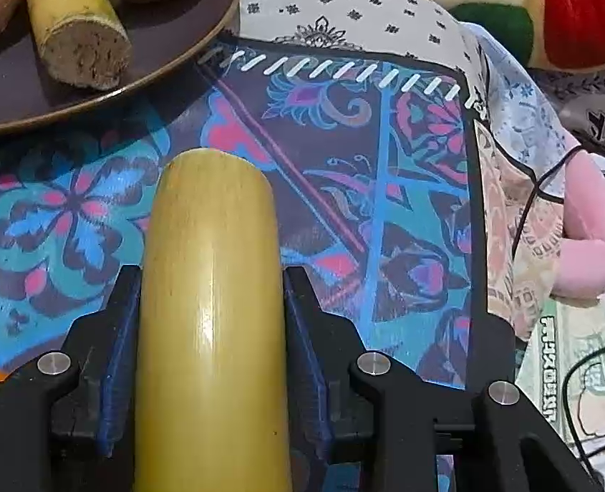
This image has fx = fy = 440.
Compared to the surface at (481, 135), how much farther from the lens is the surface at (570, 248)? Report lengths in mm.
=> about 164 mm
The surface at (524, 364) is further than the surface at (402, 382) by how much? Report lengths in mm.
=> about 229 mm
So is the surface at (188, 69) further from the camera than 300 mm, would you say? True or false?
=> false
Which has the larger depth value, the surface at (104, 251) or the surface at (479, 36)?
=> the surface at (479, 36)
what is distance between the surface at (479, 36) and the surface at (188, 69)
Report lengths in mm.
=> about 296 mm
